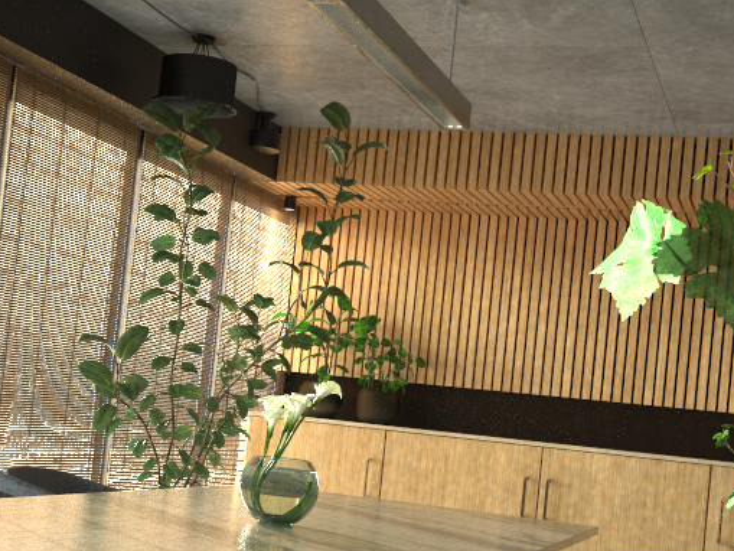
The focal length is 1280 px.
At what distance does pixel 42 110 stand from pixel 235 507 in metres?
3.14

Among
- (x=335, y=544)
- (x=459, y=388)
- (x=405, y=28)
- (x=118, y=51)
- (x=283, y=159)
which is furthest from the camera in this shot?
(x=459, y=388)

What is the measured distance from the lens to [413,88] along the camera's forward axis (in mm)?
6017

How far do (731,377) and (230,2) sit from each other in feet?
16.5

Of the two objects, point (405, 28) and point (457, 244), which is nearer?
point (405, 28)

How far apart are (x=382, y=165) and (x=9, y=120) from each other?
3354mm

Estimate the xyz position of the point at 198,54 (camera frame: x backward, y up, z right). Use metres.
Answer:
(-7.49, 1.28, -0.98)

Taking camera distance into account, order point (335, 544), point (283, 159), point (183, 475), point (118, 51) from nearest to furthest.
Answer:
point (335, 544) < point (118, 51) < point (183, 475) < point (283, 159)

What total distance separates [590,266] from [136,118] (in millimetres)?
3956

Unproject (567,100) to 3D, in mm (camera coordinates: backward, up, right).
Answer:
(-8358, 1123, 1289)

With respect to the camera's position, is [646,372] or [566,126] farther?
[646,372]

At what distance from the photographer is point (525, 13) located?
6713 millimetres

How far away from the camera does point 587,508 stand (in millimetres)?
9400

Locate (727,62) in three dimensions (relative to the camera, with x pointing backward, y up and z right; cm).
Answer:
(-722, 117, 199)

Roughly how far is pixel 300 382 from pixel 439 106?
5.19 metres

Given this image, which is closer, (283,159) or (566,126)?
(566,126)

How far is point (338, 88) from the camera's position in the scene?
340 inches

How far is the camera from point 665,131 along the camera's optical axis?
352 inches

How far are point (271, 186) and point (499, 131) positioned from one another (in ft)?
6.28

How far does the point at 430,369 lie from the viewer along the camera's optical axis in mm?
10544

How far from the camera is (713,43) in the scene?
6.91 metres

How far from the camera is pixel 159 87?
7.63 metres

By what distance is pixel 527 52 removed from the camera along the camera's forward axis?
7397 mm
